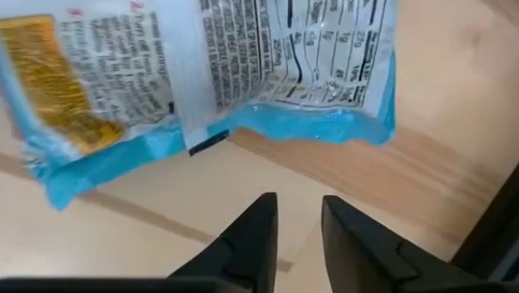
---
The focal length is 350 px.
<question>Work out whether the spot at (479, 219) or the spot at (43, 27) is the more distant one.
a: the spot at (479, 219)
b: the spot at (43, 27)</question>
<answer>a</answer>
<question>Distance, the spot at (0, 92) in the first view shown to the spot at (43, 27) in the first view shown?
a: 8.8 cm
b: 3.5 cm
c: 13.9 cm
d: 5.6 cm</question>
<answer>d</answer>
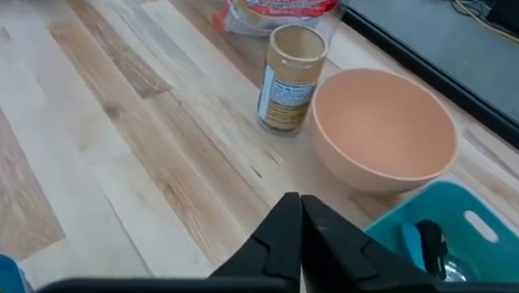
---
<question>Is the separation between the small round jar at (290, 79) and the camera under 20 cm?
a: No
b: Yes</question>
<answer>a</answer>
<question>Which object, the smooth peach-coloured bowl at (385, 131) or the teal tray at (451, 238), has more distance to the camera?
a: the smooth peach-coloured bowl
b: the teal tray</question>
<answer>a</answer>
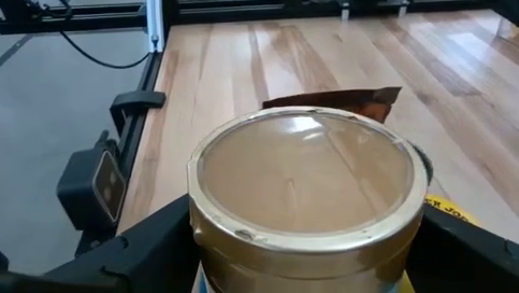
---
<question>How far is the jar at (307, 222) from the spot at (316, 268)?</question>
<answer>1.3 cm</answer>
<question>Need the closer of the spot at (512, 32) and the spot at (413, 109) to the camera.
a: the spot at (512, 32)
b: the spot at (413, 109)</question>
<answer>b</answer>
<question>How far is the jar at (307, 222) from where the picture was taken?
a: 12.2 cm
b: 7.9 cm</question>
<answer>b</answer>
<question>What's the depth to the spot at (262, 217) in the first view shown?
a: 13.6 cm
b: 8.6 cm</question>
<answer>b</answer>
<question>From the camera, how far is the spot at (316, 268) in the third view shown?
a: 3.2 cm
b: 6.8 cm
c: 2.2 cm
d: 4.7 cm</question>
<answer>b</answer>
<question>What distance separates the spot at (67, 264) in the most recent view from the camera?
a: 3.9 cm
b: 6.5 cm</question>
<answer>b</answer>
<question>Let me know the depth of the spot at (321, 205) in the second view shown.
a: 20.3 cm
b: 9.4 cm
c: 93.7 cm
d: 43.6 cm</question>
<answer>b</answer>
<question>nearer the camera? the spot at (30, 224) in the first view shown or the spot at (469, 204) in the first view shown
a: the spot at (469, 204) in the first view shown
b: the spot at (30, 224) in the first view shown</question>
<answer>b</answer>
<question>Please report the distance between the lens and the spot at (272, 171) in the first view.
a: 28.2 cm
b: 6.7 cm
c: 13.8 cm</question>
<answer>c</answer>
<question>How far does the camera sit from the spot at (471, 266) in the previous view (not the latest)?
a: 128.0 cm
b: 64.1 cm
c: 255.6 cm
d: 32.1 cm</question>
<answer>d</answer>
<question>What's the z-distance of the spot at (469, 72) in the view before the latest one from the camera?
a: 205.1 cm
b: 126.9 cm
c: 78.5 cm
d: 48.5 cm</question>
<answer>a</answer>
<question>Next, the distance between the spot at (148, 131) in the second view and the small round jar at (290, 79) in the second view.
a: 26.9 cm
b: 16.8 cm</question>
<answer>b</answer>
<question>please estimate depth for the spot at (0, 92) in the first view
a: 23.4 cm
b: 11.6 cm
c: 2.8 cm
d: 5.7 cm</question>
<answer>b</answer>
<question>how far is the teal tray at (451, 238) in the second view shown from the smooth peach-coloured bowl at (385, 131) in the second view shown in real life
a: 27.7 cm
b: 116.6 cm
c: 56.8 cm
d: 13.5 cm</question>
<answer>d</answer>
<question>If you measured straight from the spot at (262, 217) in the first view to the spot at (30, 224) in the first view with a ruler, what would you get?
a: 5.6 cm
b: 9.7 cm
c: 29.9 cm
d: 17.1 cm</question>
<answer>b</answer>
